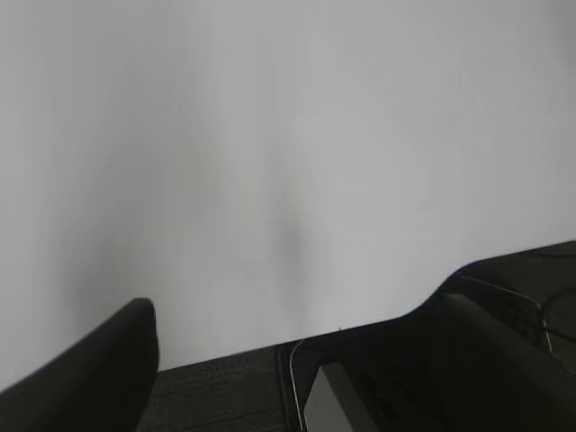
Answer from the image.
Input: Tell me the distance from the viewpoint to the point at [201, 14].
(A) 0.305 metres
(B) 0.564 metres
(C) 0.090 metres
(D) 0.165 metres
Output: A
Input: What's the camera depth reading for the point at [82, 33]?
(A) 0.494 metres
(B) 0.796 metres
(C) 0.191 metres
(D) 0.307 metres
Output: D
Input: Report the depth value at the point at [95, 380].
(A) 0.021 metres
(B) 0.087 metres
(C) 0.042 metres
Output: B
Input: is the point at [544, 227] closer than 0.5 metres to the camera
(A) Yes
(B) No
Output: A
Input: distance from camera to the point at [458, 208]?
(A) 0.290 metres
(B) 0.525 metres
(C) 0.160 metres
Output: A
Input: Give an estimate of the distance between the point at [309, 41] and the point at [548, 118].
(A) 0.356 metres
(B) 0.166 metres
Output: B
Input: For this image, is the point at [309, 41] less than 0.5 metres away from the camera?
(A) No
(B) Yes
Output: B
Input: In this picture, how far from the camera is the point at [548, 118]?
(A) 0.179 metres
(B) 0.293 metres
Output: B
